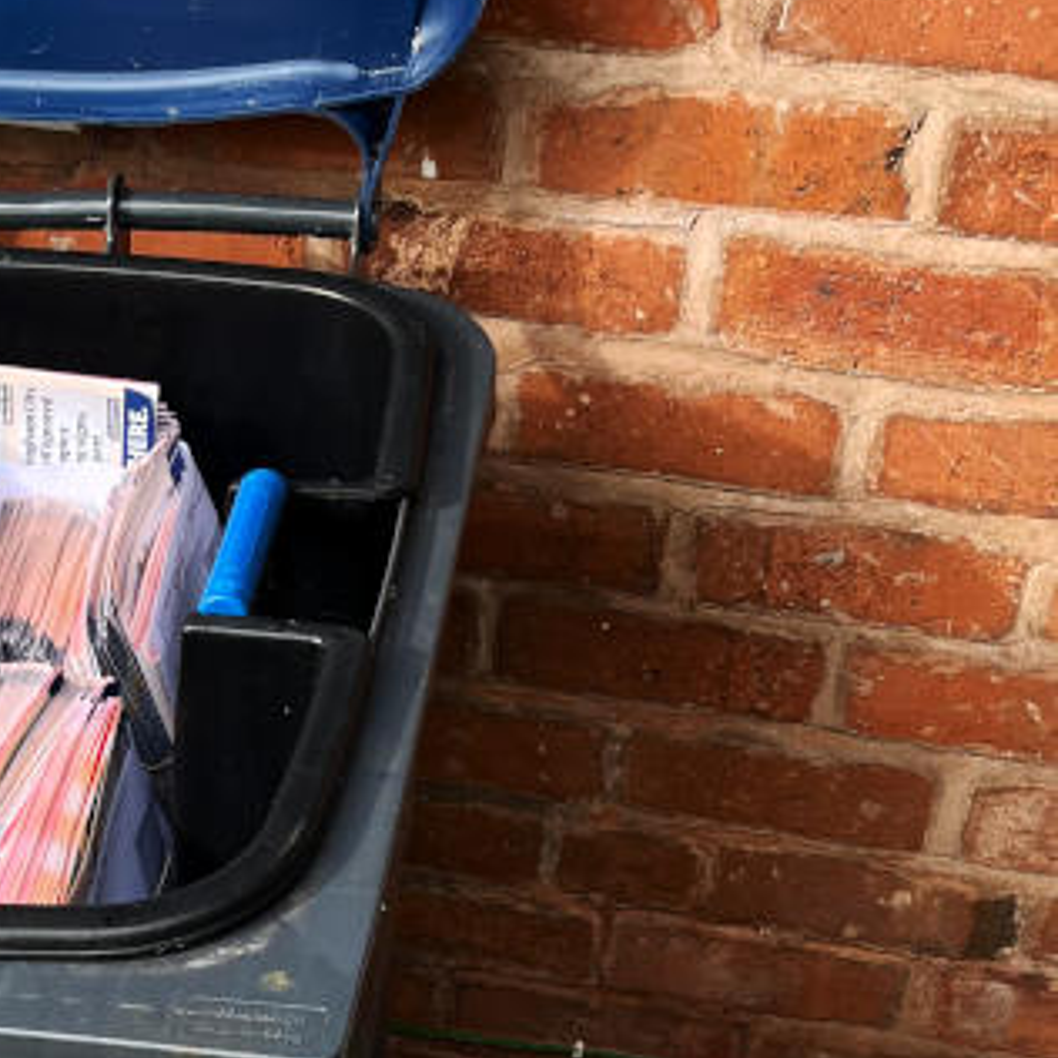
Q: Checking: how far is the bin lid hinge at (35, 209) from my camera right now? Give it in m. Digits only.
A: 1.672
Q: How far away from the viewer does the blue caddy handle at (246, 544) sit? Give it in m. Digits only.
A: 1.449
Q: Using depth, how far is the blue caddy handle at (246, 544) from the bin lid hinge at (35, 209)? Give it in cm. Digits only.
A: 33.1
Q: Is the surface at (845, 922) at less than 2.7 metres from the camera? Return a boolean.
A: true
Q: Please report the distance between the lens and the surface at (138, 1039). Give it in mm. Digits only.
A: 1225
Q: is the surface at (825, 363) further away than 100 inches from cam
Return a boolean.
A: false
